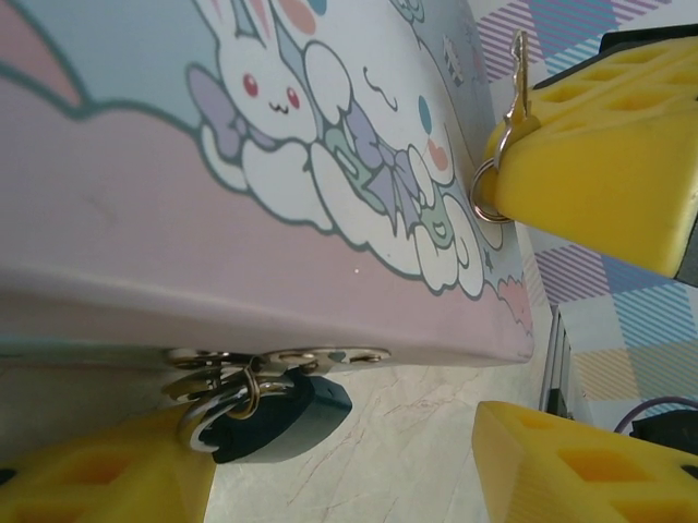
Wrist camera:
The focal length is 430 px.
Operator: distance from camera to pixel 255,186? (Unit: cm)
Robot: 4.0 centimeters
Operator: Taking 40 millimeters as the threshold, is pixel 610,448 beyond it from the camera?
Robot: yes
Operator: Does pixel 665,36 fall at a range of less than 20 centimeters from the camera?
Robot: yes
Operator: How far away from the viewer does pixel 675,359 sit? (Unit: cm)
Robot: 61.0 centimeters
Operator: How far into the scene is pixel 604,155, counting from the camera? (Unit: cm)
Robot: 8.0 centimeters
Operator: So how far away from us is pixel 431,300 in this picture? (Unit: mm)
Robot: 64 millimeters
